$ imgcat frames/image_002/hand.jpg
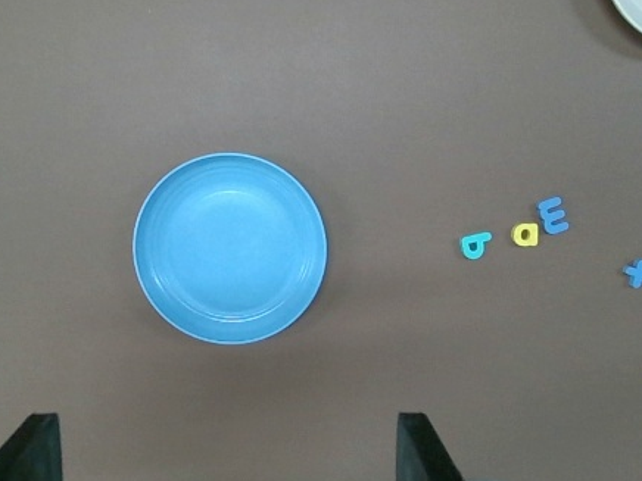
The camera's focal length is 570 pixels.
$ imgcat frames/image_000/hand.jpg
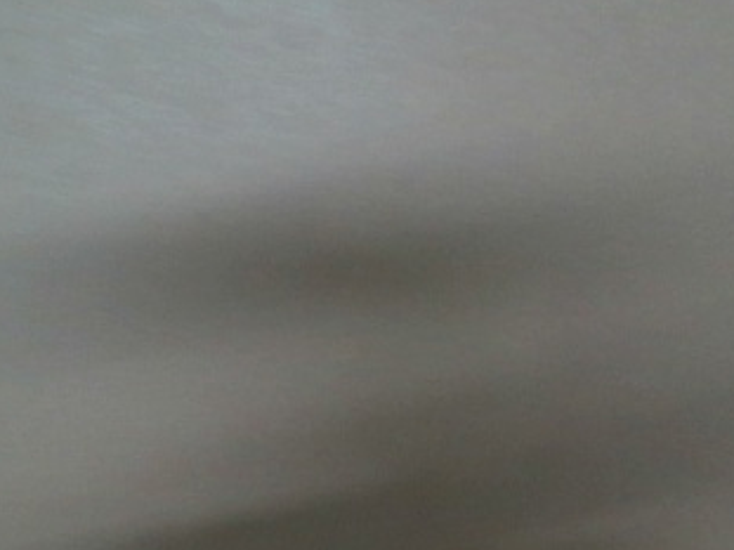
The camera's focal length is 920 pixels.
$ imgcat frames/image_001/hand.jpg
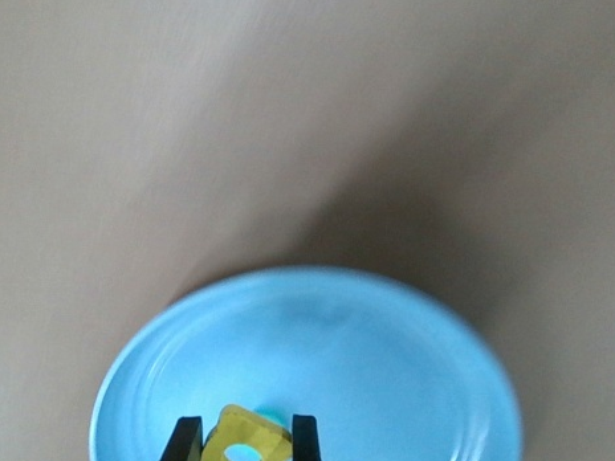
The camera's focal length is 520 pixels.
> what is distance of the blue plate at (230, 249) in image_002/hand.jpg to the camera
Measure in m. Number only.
0.593
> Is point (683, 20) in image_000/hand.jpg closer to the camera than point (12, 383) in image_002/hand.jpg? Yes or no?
Yes.
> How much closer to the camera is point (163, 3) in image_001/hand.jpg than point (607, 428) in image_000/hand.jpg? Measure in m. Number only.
0.032
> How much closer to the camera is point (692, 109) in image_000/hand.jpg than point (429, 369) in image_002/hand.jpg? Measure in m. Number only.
0.410
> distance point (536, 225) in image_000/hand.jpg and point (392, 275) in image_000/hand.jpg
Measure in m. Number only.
0.037
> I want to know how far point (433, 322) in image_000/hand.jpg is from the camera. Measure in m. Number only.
0.224
